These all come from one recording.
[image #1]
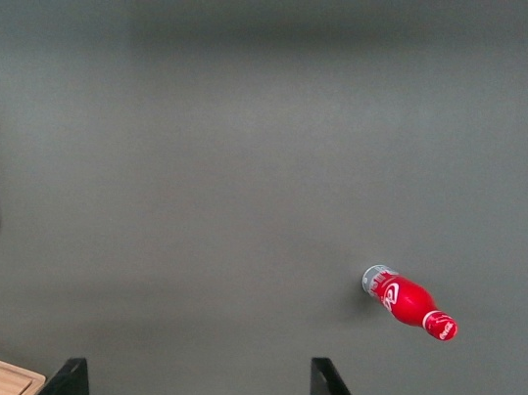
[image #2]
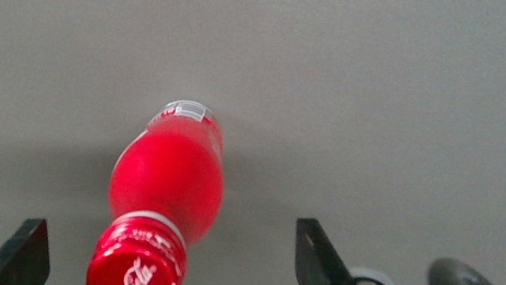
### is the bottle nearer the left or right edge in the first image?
right

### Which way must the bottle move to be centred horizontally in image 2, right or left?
right

